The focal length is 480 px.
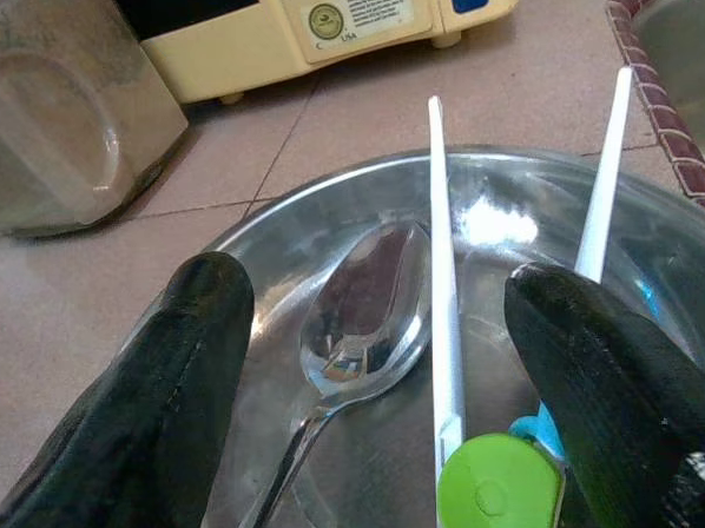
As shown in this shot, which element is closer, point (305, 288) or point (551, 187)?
point (551, 187)

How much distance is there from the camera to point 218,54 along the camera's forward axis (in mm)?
279

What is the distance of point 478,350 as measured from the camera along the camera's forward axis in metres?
0.14

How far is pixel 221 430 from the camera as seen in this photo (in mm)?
76

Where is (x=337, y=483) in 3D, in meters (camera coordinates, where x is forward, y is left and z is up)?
(0.123, 0.004, -0.058)

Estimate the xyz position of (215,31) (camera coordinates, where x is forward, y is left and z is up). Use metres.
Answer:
(0.269, 0.079, 0.133)

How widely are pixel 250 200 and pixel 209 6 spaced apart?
116mm

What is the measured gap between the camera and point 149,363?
6.6 centimetres

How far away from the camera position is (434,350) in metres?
0.11

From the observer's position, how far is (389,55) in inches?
11.93

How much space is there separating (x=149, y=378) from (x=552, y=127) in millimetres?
195

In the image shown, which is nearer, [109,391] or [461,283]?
[109,391]

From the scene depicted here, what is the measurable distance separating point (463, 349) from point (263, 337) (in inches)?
2.61

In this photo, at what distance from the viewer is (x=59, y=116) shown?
0.749 feet

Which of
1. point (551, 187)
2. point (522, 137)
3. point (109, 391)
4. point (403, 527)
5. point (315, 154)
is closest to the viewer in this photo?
point (109, 391)

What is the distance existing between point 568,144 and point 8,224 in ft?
0.98

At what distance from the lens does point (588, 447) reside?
2.76 inches

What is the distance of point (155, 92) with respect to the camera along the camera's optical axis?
27.8 cm

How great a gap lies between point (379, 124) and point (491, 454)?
199mm

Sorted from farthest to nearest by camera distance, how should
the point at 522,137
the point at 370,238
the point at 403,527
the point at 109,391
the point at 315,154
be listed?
the point at 315,154 → the point at 522,137 → the point at 370,238 → the point at 403,527 → the point at 109,391

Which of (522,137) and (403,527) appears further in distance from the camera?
(522,137)

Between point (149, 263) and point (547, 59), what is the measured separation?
22.8cm

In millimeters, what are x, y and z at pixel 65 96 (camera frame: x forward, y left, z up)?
(230, 140, 82)
